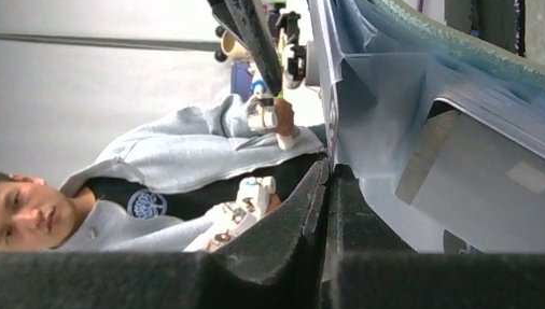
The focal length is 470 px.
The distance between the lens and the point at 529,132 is 0.102 m.
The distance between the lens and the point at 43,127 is 2.803 m.
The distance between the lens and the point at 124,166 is 1.167 m.
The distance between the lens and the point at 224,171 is 1.171 m.
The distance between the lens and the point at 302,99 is 1.256 m.
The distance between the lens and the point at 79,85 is 2.805 m.
